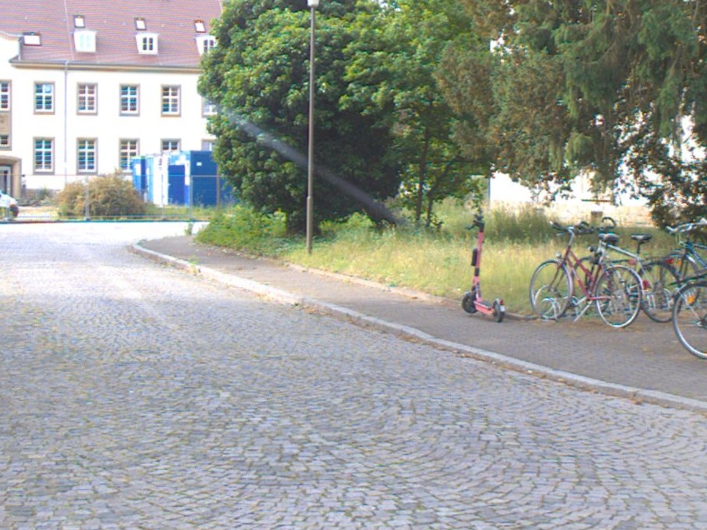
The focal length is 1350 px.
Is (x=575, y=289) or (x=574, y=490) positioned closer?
(x=574, y=490)

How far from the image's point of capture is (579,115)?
24.1m

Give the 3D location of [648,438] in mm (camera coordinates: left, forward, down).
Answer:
(-1856, 8550, 1043)

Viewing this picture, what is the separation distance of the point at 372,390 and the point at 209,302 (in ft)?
27.7

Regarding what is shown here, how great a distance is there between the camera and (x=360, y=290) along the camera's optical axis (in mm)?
20871

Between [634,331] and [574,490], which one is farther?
[634,331]

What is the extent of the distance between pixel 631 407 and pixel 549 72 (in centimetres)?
1238

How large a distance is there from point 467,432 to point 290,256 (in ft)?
62.7

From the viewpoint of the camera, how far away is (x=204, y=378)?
431 inches

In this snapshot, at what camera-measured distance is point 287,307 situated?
60.6ft

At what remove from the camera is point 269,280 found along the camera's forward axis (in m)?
22.8

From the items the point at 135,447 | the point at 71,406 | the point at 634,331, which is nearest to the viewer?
the point at 135,447

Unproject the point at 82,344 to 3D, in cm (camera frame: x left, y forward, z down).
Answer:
(271, 1355, 76)

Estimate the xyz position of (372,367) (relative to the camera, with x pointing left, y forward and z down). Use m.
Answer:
(-0.16, 11.87, 0.85)

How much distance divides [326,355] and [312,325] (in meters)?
3.34

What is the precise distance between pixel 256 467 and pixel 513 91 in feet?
50.8

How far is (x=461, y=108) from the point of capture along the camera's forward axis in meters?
27.3

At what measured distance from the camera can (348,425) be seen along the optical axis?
8.84 metres

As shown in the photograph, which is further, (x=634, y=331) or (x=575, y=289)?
(x=575, y=289)

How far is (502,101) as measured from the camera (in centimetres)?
2313

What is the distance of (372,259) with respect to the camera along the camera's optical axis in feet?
78.8

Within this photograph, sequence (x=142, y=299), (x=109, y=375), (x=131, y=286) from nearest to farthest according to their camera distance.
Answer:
(x=109, y=375) → (x=142, y=299) → (x=131, y=286)

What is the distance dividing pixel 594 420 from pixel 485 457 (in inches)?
68.9
